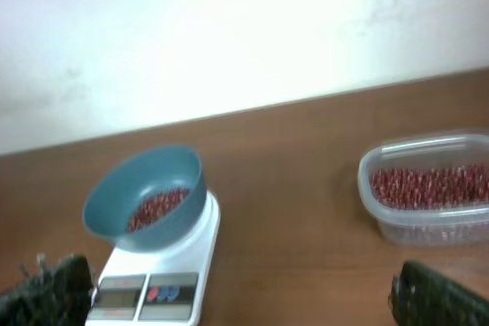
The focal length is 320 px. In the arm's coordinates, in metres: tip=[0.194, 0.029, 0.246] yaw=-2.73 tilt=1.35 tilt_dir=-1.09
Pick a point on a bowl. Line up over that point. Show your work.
Bowl: at (164, 169)
Going straight down, the gripper lands: below the picture
Error right in the picture: about -0.193 m
Error up in the picture: about 0.329 m
Picture right, in the arm's axes = (cos(yaw), sin(yaw)) = (cos(-2.73), sin(-2.73)) = (-0.916, -0.400)
Picture up, in the arm's axes = (-sin(yaw), cos(yaw)) = (0.400, -0.916)
Move = error right * picture right + error up * picture up = -0.193 * (-0.916, -0.400) + 0.329 * (0.400, -0.916) = (0.308, -0.224) m
New position = tip + move = (0.194, 0.029) + (0.308, -0.224) = (0.502, -0.195) m
Length of the move = sqrt(0.308^2 + (-0.224)^2) = 0.381 m
Lined up before moving (within 0.02 m)? 0.381 >= 0.02, so no
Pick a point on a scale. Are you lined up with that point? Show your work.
Scale: at (148, 291)
Going straight down, the gripper lands: below the picture
Error right in the picture: about -0.198 m
Error up in the picture: about 0.154 m
Picture right, in the arm's axes = (cos(yaw), sin(yaw)) = (cos(-2.73), sin(-2.73)) = (-0.916, -0.400)
Picture up, in the arm's axes = (-sin(yaw), cos(yaw)) = (0.400, -0.916)
Move = error right * picture right + error up * picture up = -0.198 * (-0.916, -0.400) + 0.154 * (0.400, -0.916) = (0.243, -0.062) m
New position = tip + move = (0.194, 0.029) + (0.243, -0.062) = (0.437, -0.033) m
Length of the move = sqrt(0.243^2 + (-0.062)^2) = 0.251 m
Lined up (within 0.02 m)? 0.251 >= 0.02, so no
